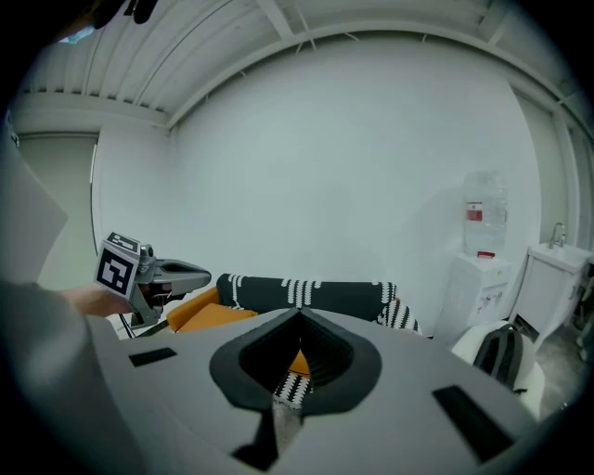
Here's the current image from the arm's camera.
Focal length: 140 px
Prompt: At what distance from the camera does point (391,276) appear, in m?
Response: Somewhere near 0.776 m.

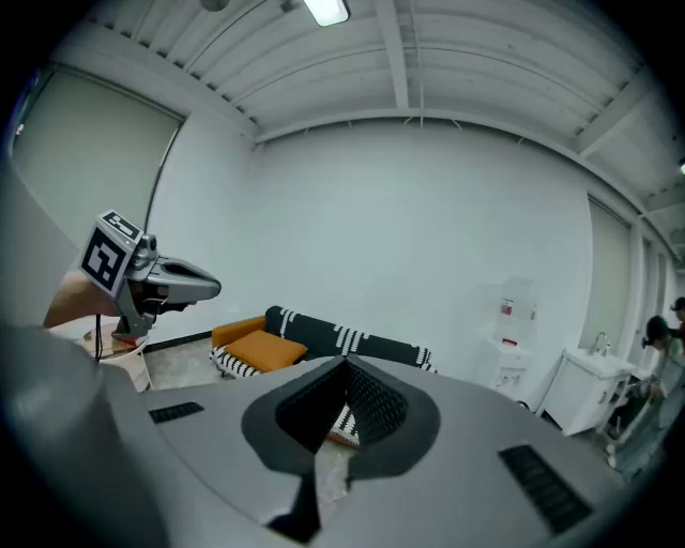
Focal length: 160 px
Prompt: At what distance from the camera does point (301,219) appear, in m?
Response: Somewhere near 1.512 m.

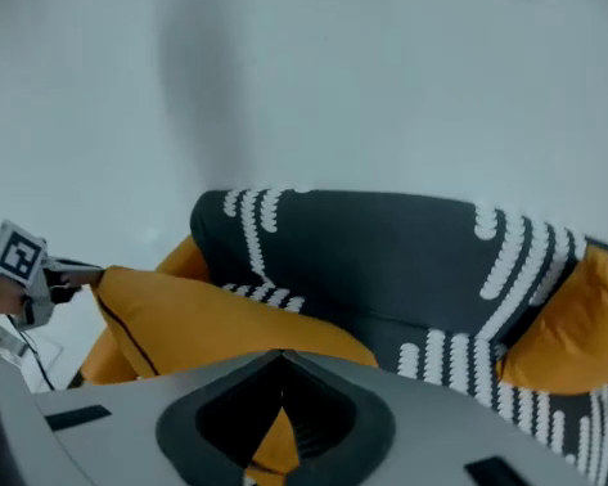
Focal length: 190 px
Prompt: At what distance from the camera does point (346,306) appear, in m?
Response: Somewhere near 0.492 m.

